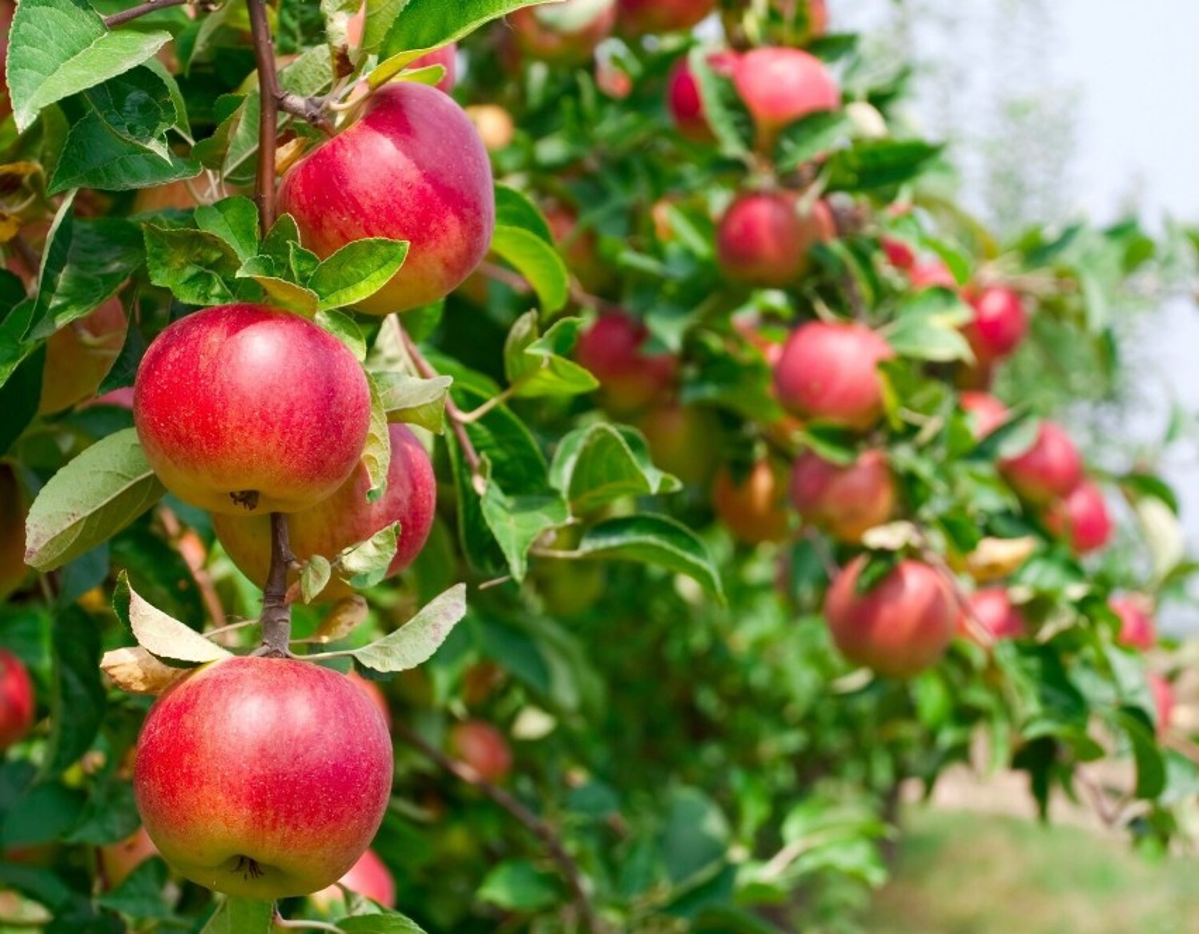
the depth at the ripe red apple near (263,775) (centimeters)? 62.9 centimeters
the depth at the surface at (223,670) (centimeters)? 64.4 centimeters
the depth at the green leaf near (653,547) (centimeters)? 83.8 centimeters
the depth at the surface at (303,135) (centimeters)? 72.1 centimeters
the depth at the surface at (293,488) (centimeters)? 65.4 centimeters
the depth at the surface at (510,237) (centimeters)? 87.3 centimeters
